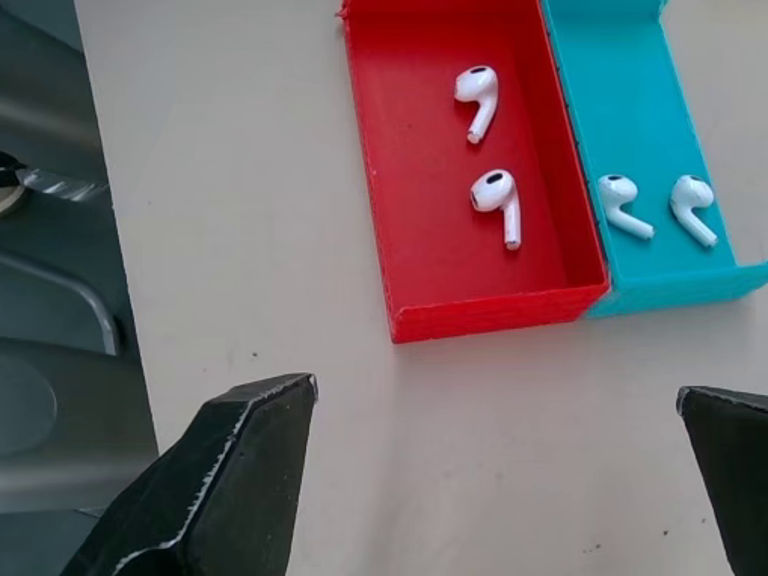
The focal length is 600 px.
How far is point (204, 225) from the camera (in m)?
0.218
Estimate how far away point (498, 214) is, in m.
0.235
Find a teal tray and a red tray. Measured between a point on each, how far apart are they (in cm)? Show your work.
Teal tray: at (635, 134), depth: about 25.7 cm
Red tray: at (454, 282), depth: about 22.4 cm
Gap across the image: about 10.4 cm
Depth gap = 25.7 - 22.4 = 3.3 cm
Straight-line distance = sqrt(gap across the image^2 + depth gap^2) = sqrt(10.4^2 + 3.3^2) = 10.9 cm
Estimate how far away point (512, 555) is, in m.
0.204
